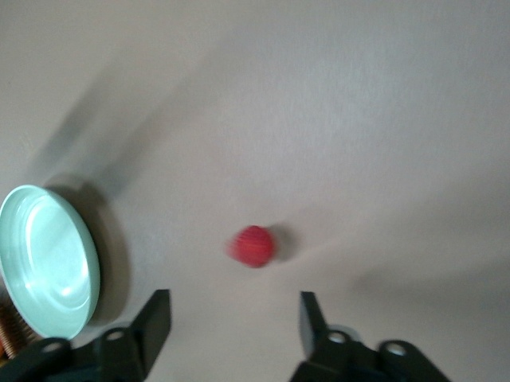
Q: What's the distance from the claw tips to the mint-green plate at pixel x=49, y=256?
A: About 34.6 cm
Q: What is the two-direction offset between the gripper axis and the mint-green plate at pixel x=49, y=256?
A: 25.5 cm to the left, 5.0 cm down
